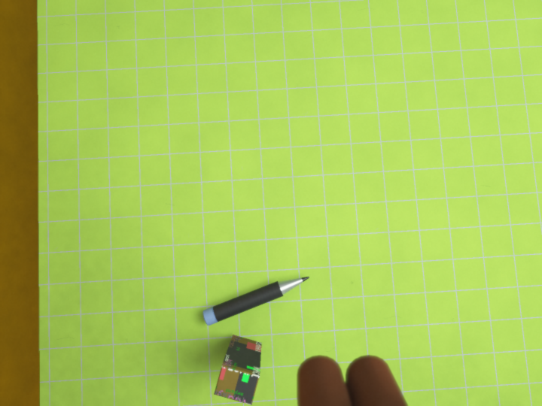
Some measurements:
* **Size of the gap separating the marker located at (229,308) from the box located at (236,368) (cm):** 1.8
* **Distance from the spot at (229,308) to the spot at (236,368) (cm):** 7.6
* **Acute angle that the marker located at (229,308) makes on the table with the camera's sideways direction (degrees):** 21
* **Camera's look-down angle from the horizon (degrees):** 85
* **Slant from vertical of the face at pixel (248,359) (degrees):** 0
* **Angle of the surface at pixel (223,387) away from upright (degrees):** 90
